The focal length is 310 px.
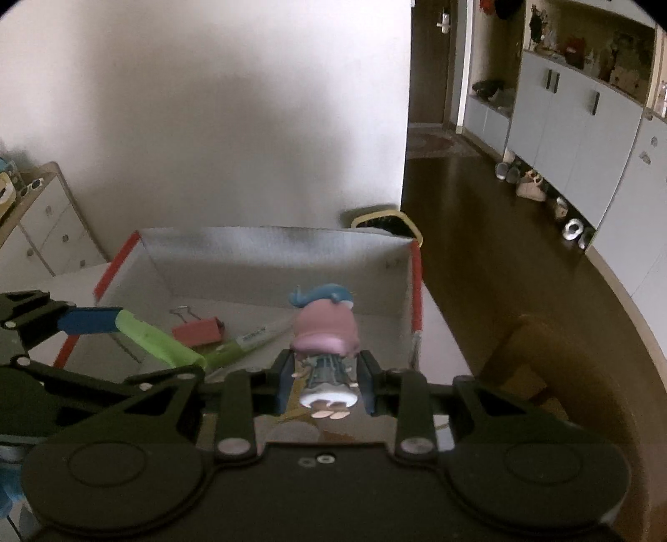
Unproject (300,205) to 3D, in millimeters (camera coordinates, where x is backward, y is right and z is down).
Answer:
(-1126, -102, -291)

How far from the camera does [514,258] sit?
4.443ft

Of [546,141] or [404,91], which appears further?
[546,141]

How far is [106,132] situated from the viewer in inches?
28.74

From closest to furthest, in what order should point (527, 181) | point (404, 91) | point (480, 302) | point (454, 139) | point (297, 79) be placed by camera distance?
point (297, 79) < point (404, 91) < point (480, 302) < point (527, 181) < point (454, 139)

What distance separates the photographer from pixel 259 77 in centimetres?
74.7

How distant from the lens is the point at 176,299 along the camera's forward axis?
33.9 cm

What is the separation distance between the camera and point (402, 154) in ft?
3.385

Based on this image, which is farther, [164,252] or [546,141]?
[546,141]

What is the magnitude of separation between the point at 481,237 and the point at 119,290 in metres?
1.599

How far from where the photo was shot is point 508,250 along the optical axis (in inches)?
54.95

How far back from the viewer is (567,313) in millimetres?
1106

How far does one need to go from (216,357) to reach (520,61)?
7.500 ft

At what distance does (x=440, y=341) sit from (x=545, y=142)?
1.906 metres

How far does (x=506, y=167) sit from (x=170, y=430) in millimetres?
2369

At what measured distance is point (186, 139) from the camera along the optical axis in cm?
84.0

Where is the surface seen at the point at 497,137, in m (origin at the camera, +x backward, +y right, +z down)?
(-1.893, 1.276, -1.098)

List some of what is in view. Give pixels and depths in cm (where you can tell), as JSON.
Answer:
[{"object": "pen", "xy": [249, 340], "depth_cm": 28.2}, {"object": "box", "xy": [274, 245], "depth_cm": 26.2}, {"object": "yellow-rimmed bin", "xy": [385, 222]}, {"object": "blue hat", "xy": [324, 294], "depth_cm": 16.7}, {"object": "wooden chair", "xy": [555, 367], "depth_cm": 25.8}, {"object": "pink binder clip", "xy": [199, 331], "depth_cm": 27.9}]
